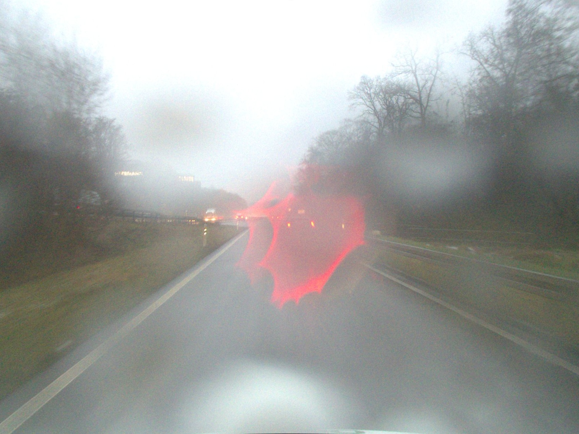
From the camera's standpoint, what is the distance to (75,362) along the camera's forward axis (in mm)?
6017

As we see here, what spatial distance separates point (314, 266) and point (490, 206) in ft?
56.1

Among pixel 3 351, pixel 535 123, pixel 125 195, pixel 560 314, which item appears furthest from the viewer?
pixel 535 123

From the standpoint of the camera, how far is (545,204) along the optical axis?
41.0 meters

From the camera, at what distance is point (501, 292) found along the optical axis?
32.7 ft

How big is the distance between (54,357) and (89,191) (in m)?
17.5

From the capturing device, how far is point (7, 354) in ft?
21.2

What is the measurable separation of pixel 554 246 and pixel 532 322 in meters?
26.7

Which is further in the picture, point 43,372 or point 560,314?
point 560,314

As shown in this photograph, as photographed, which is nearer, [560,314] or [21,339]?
[21,339]

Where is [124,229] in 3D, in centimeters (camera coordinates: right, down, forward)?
(-920, 64, 3255)

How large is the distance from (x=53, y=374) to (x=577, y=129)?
23.8m

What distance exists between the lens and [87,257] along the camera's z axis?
22.6 meters

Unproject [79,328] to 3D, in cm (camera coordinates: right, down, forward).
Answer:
(-287, 145, 799)

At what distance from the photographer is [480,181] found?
37669 millimetres

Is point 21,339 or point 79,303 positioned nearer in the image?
point 21,339

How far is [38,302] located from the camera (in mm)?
10116

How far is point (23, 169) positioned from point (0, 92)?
2171 millimetres

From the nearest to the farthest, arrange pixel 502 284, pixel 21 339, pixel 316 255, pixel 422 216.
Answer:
pixel 21 339 < pixel 502 284 < pixel 316 255 < pixel 422 216

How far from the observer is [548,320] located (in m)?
8.25

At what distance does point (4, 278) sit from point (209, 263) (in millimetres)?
5971

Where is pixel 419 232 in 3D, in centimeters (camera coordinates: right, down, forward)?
(873, 99, 3929)

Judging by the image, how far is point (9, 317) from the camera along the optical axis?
8.61 meters
